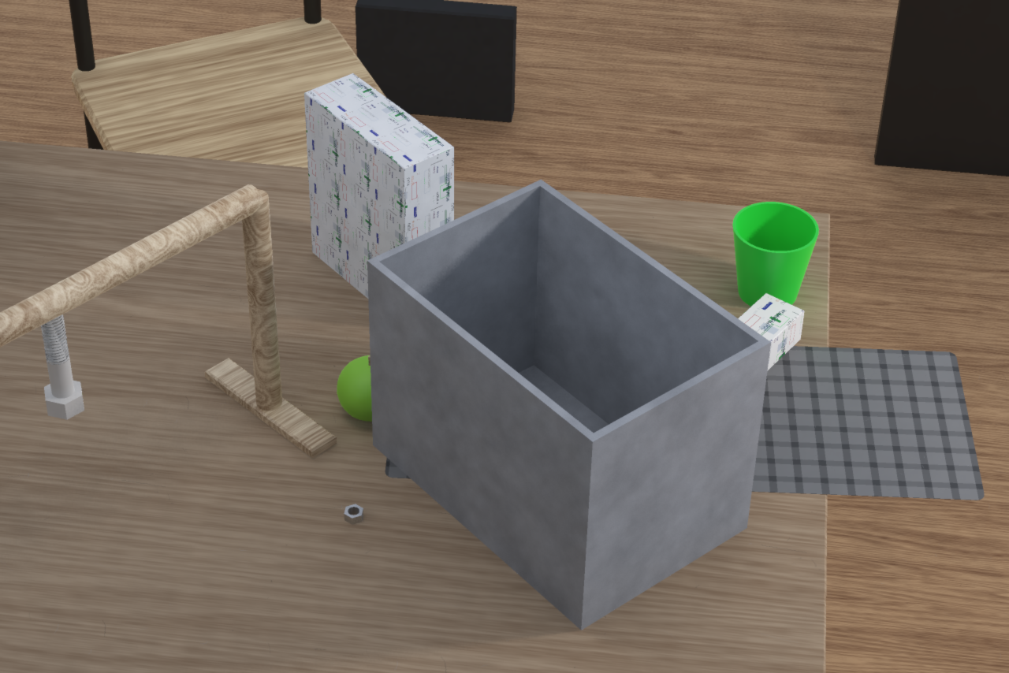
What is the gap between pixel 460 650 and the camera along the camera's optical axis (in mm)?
1770

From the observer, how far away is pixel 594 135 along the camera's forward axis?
157.01 inches

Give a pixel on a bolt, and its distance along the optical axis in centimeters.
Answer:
(60, 373), 176.6 centimeters

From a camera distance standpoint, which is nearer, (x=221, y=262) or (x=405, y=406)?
(x=405, y=406)

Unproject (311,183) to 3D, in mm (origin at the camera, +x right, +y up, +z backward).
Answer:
(-198, 157, -2132)

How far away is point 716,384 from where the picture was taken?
1.727 metres

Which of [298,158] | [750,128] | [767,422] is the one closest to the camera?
[767,422]

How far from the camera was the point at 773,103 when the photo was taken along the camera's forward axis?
13.399ft

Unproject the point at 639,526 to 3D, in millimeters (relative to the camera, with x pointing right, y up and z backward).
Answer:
(115, -162, -1764)

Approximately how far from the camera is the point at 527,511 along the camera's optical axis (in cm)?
177.9

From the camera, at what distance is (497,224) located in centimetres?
190.5

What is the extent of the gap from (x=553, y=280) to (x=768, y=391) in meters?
0.248

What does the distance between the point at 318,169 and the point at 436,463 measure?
1.273 ft

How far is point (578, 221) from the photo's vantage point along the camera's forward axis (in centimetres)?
189.0

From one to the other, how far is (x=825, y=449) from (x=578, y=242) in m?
0.314

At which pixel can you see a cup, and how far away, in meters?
[772, 250], 2.161 meters

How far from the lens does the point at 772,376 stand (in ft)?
6.736

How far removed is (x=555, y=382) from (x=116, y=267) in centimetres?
48.7

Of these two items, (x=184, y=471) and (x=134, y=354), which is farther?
(x=134, y=354)
